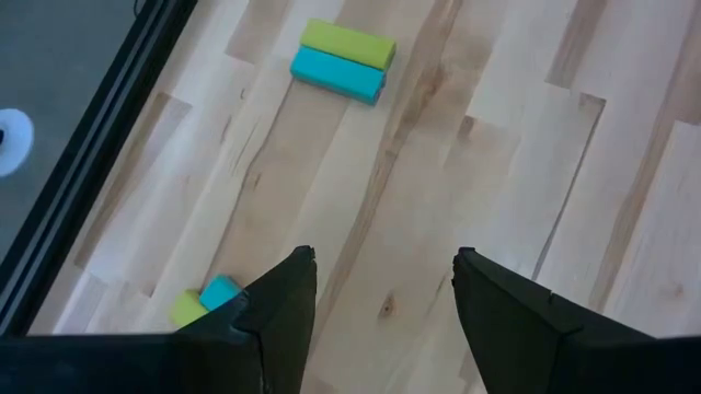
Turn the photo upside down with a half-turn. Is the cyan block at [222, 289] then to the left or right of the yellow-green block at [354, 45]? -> right
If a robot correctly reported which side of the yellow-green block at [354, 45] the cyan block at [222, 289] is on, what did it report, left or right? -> left
